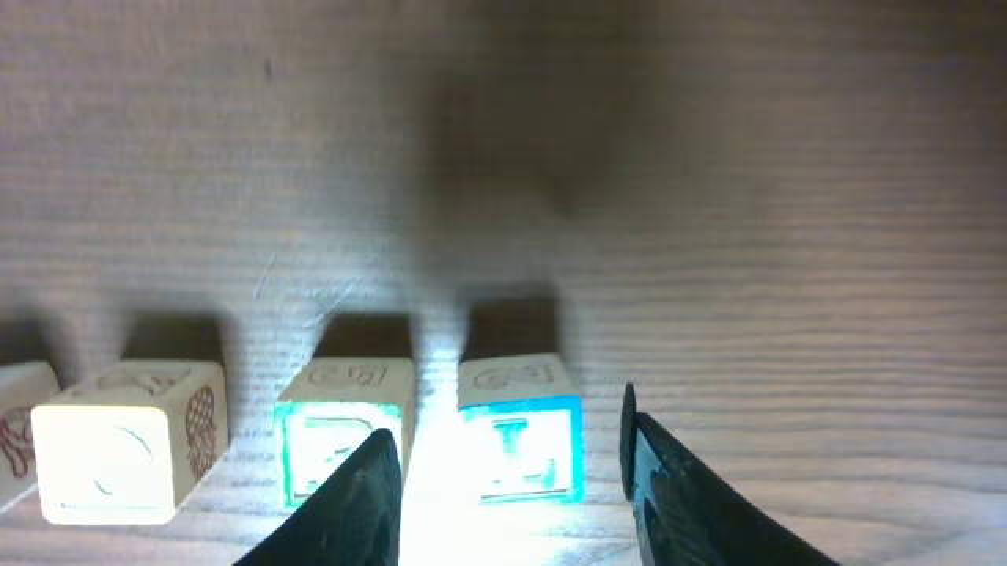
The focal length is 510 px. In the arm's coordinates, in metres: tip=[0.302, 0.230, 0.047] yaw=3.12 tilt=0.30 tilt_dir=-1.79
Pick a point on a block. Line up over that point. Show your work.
Block: at (131, 430)
Going straight down, the gripper lands at: (491, 412)
Offset right in the image ≈ -0.084 m
Offset up in the image ≈ -0.003 m
Image right, in the arm's axes = (cos(yaw), sin(yaw)) = (cos(3.12), sin(3.12)) = (-1.000, 0.022)
Image up, in the arm's axes = (-sin(yaw), cos(yaw)) = (-0.022, -1.000)
Move = offset right * image right + offset up * image up = -0.084 * (-1.000, 0.022) + (-0.003) * (-0.022, -1.000) = (0.084, 0.001) m
Goal = tip + move = (0.302, 0.230) + (0.084, 0.001) = (0.386, 0.231) m
Distance to move = sqrt(0.084^2 + 0.001^2) = 0.084 m
Lined up to begin with (within 0.02 m)? 0.084 >= 0.02, so no
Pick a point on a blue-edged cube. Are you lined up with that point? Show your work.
Blue-edged cube: at (348, 398)
Going straight down, the gripper lands at: (491, 412)
Offset right in the image ≈ -0.035 m
Offset up in the image ≈ 0.002 m
Image right, in the arm's axes = (cos(yaw), sin(yaw)) = (cos(3.12), sin(3.12)) = (-1.000, 0.022)
Image up, in the arm's axes = (-sin(yaw), cos(yaw)) = (-0.022, -1.000)
Move = offset right * image right + offset up * image up = -0.035 * (-1.000, 0.022) + 0.002 * (-0.022, -1.000) = (0.035, -0.003) m
Goal = tip + move = (0.302, 0.230) + (0.035, -0.003) = (0.337, 0.227) m
Distance to move = sqrt(0.035^2 + (-0.003)^2) = 0.035 m
Lined up (within 0.02 m)? 0.035 >= 0.02, so no
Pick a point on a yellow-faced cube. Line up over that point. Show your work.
Yellow-faced cube: at (29, 385)
Going straight down, the gripper lands at: (491, 412)
Offset right in the image ≈ -0.122 m
Offset up in the image ≈ 0.001 m
Image right, in the arm's axes = (cos(yaw), sin(yaw)) = (cos(3.12), sin(3.12)) = (-1.000, 0.022)
Image up, in the arm's axes = (-sin(yaw), cos(yaw)) = (-0.022, -1.000)
Move = offset right * image right + offset up * image up = -0.122 * (-1.000, 0.022) + 0.001 * (-0.022, -1.000) = (0.122, -0.004) m
Goal = tip + move = (0.302, 0.230) + (0.122, -0.004) = (0.424, 0.226) m
Distance to move = sqrt(0.122^2 + (-0.004)^2) = 0.122 m
Lined up to begin with (within 0.02 m)? 0.122 >= 0.02, so no
